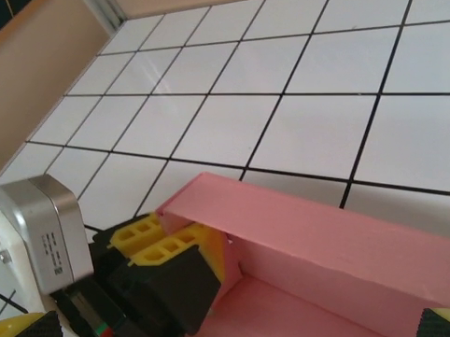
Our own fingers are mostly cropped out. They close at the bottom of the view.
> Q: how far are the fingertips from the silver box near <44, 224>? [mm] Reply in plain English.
The separation between the fingertips and the silver box near <44, 224> measures 95 mm.
